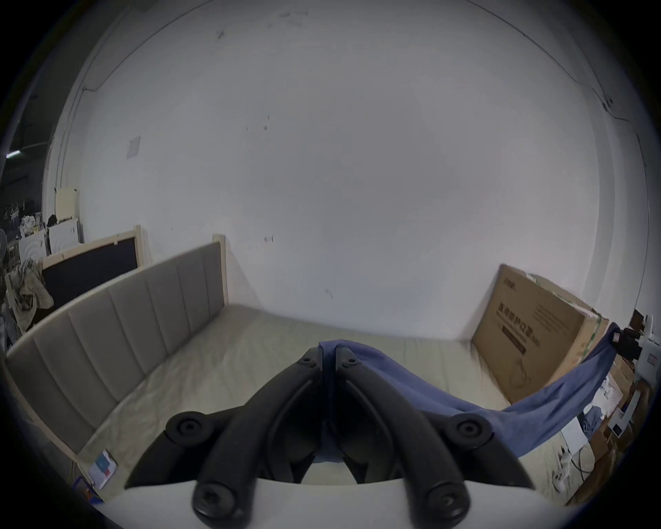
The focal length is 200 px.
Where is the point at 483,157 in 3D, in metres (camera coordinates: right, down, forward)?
(0.746, -0.530, 0.671)

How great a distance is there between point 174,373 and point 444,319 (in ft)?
4.239

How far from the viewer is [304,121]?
0.737 meters

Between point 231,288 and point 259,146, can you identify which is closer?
point 259,146

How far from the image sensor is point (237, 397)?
0.495m

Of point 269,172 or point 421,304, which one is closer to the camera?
point 269,172

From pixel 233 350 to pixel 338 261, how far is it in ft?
2.013

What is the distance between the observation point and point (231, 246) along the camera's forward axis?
0.960m

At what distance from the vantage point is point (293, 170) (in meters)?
0.816

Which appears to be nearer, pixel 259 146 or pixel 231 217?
pixel 259 146

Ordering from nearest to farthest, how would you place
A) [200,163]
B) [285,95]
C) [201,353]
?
[201,353]
[285,95]
[200,163]

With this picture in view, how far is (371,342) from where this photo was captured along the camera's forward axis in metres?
0.900

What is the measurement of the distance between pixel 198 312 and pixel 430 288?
1135mm

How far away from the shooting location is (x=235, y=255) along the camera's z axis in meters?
0.974

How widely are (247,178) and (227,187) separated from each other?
126mm

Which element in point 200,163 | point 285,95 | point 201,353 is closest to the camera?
point 201,353

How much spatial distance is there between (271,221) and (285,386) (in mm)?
910

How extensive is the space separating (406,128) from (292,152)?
0.534 metres

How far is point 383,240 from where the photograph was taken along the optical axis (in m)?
0.868

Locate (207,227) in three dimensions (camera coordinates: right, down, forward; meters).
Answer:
(-0.689, -0.213, 0.942)

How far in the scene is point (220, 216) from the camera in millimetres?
916

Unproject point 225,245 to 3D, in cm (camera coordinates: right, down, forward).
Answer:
(-57.1, -11.0, 96.3)

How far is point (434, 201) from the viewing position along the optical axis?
2.575 feet
